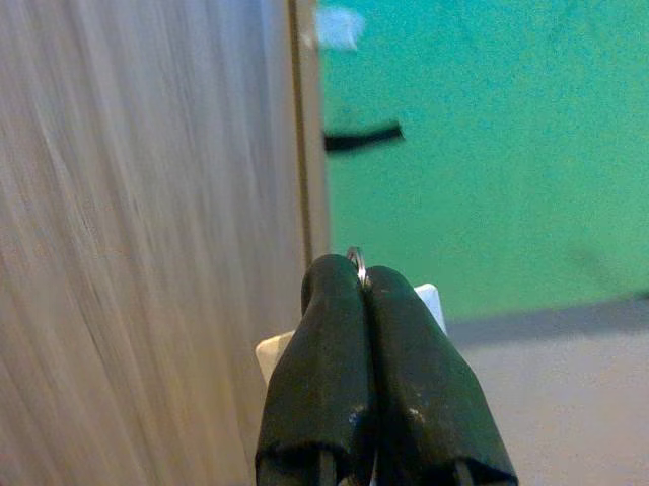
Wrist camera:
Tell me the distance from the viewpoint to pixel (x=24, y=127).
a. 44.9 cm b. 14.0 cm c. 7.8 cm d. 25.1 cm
a. 44.9 cm
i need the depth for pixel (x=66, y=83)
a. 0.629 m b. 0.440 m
b. 0.440 m
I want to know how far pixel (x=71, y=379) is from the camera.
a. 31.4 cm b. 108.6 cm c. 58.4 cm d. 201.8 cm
c. 58.4 cm
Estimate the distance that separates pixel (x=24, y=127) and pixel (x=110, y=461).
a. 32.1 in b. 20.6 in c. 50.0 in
b. 20.6 in
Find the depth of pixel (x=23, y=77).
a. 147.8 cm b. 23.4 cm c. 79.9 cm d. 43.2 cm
d. 43.2 cm
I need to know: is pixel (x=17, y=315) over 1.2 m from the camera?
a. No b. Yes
a. No
